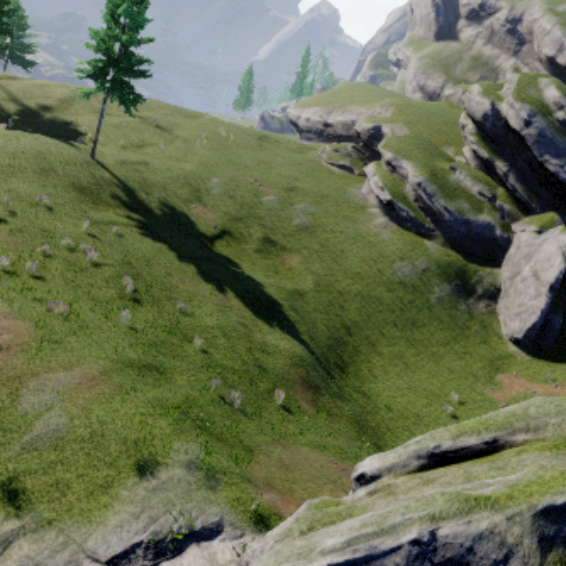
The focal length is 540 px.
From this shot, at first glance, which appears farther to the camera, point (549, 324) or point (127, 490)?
point (549, 324)

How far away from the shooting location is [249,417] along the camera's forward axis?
2336 cm

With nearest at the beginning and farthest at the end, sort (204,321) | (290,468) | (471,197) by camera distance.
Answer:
1. (290,468)
2. (204,321)
3. (471,197)

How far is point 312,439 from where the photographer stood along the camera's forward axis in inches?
970

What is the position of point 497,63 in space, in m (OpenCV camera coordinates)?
(29.11, -29.67, 66.66)

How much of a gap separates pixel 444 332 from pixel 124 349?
24501 mm

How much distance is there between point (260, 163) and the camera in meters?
51.4

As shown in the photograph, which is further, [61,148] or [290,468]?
[61,148]

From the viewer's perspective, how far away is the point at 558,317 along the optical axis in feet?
125

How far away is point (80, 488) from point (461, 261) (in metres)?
34.9

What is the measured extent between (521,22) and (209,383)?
65.4 meters

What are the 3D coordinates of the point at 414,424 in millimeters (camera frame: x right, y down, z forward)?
(7387, 7492, 30923)

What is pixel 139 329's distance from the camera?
25.3 m

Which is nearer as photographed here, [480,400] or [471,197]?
[480,400]

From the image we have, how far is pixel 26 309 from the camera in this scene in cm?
2234

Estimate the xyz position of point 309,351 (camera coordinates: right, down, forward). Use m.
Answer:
(1.69, 3.63, 32.08)

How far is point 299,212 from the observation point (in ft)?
150

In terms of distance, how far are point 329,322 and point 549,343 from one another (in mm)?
16573

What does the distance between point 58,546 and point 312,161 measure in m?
45.4

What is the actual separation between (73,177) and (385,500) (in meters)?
32.5

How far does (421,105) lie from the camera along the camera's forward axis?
5895 centimetres

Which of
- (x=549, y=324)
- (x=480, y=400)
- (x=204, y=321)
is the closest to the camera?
(x=204, y=321)

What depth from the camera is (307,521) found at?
1182cm
